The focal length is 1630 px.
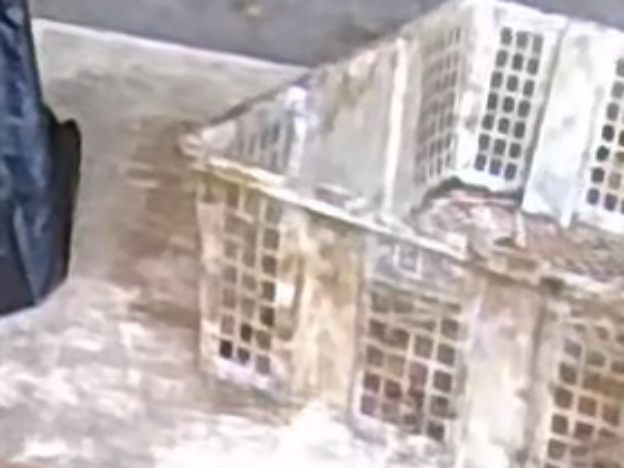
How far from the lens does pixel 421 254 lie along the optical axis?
3.075 ft

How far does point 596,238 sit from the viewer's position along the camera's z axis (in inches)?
52.98

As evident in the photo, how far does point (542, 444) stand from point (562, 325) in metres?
0.085

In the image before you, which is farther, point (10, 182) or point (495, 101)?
point (495, 101)

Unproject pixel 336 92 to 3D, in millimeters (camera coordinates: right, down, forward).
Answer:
(17, -100, 1153)

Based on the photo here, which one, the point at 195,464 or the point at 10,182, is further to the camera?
the point at 10,182

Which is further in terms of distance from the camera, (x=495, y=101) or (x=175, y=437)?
(x=495, y=101)

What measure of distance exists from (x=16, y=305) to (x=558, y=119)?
1.599 ft

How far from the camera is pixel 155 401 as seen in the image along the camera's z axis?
40.77 inches

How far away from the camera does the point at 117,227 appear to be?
4.122ft

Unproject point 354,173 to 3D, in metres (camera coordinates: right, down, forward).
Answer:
(0.032, -0.045, 1.219)

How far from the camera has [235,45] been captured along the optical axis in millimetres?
1640

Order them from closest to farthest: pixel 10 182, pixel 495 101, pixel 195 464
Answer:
pixel 195 464, pixel 10 182, pixel 495 101

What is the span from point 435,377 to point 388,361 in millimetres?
30

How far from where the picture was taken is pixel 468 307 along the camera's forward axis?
944mm

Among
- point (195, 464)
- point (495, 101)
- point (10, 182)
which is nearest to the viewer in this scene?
point (195, 464)

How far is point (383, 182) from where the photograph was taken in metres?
1.264

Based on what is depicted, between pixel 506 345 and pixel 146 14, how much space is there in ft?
2.683

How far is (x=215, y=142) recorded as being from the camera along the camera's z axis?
1.035 meters

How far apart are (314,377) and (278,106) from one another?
183 mm

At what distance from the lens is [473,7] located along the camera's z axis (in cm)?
134.9

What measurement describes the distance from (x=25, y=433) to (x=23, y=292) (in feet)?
0.505

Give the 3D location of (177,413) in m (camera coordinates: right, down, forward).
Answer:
(-0.083, 0.111, 1.026)
